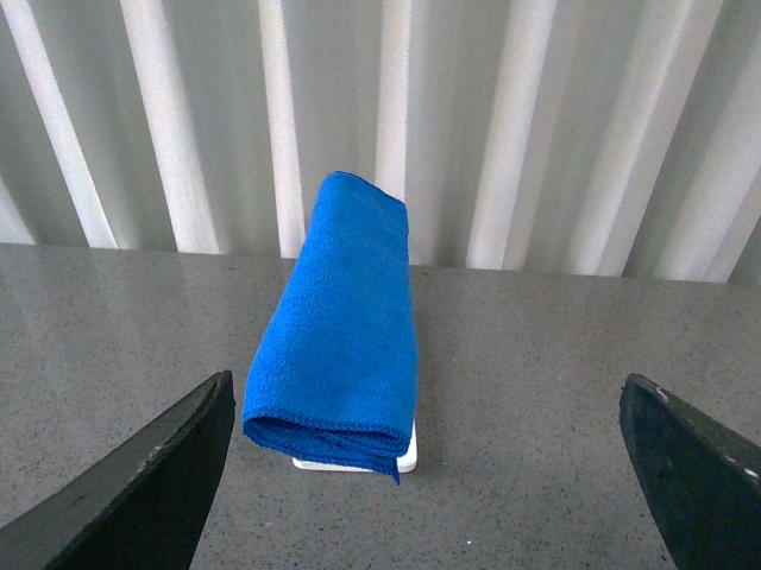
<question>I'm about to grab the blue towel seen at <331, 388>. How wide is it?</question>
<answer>0.102 meters</answer>
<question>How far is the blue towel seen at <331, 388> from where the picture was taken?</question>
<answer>0.290 meters</answer>
